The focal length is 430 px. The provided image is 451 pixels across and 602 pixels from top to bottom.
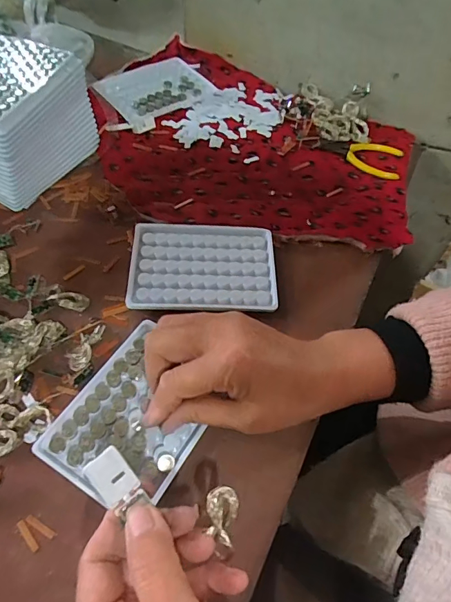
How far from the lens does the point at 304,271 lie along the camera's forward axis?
407 millimetres

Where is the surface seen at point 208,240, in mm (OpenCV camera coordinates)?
(-17, -57, 408)

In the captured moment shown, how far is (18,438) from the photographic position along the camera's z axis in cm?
30.3

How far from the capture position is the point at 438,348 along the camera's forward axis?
304 millimetres

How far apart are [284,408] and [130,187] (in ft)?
0.94

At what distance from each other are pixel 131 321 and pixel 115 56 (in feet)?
1.40

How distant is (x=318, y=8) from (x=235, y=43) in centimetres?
11.1

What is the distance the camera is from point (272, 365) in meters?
0.27

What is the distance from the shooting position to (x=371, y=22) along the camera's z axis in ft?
1.57

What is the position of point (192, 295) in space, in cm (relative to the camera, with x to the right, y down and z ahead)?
(-2.9, -0.5, 37.2)

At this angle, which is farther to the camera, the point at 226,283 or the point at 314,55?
the point at 314,55

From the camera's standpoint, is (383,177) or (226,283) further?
(383,177)

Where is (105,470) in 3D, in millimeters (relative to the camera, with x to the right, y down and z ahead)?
(-64, 91, 226)

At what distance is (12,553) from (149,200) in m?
0.31

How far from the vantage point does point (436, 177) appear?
1.885ft

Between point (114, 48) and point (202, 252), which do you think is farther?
point (114, 48)

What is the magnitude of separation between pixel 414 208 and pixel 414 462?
14.72 inches

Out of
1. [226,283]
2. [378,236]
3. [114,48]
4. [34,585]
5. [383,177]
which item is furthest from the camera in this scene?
[114,48]

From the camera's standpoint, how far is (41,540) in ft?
0.89

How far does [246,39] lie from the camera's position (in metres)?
0.55

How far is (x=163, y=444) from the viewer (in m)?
0.31

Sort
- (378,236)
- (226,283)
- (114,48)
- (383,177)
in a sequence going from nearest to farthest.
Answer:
1. (226,283)
2. (378,236)
3. (383,177)
4. (114,48)

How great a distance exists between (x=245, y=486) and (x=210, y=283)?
0.558 feet
